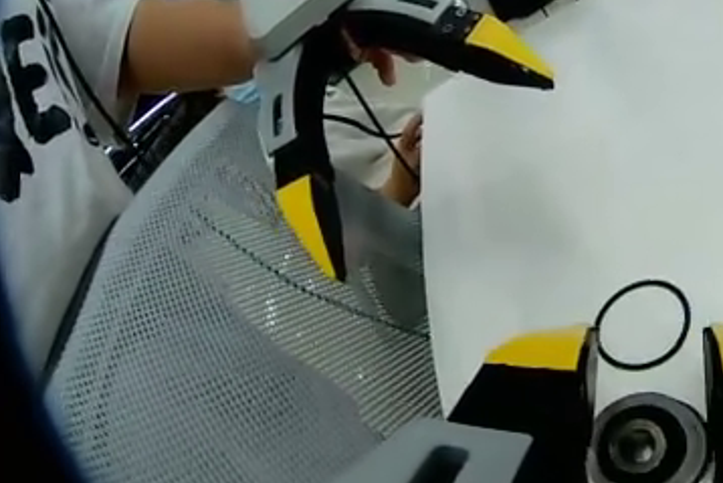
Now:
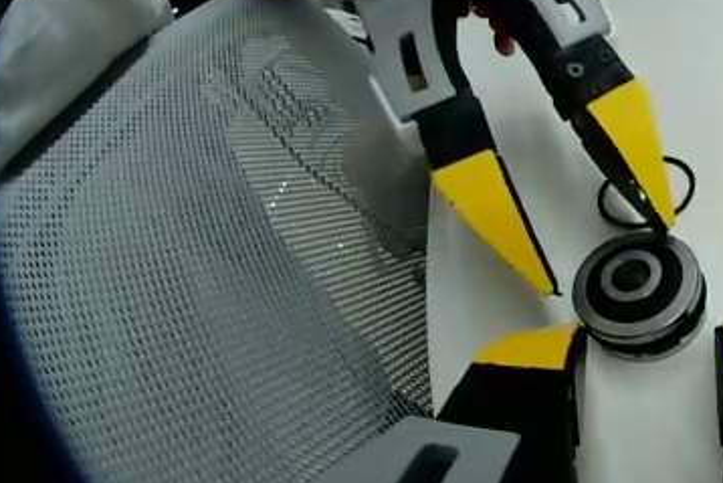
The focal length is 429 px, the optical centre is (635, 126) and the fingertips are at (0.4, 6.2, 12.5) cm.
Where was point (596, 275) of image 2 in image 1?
[605, 441]
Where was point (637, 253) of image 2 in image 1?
[641, 422]
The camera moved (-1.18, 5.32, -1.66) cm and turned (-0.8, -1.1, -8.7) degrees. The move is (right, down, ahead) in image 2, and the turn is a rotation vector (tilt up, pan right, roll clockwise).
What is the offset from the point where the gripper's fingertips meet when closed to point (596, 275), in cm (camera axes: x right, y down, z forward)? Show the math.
Match in image 1: (605, 441)
Lens distortion: too large to triangulate
Depth ≈ 13.1 cm
Right of the camera ≈ -1.2 cm
Down from the camera ≈ 4.8 cm
Offset = (right, down, depth) − fingertips = (-1.2, 4.8, 13.1) − (0.4, 6.2, 12.5) = (-1.6, -1.4, 0.6) cm
Would the fingertips close on that exact spot? maybe
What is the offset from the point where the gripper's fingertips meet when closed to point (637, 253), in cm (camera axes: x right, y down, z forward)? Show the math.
Match in image 1: (641, 422)
Lens distortion: too large to triangulate
Depth ≈ 13.2 cm
Right of the camera ≈ 0.0 cm
Down from the camera ≈ 4.1 cm
Offset = (right, down, depth) − fingertips = (0.0, 4.1, 13.2) − (0.4, 6.2, 12.5) = (-0.4, -2.1, 0.7) cm
Would the fingertips close on that exact spot? no
